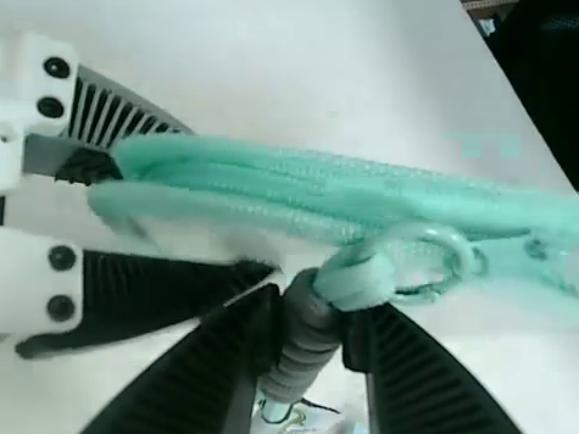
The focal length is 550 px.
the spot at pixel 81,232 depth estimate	0.292 m
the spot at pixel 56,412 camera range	0.260 m
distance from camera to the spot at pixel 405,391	0.094 m
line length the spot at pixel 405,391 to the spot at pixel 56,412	0.215 m
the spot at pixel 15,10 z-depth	0.318 m
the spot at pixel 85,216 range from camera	0.296 m
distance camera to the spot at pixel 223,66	0.354 m
